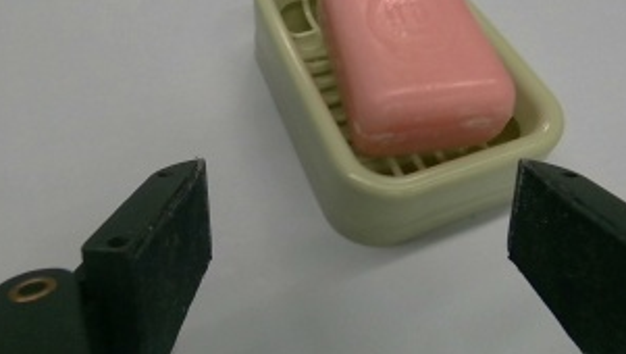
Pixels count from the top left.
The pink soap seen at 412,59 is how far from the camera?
14.5 centimeters
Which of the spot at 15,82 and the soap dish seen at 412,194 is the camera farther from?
The spot at 15,82
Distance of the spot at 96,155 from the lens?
17.9 centimeters
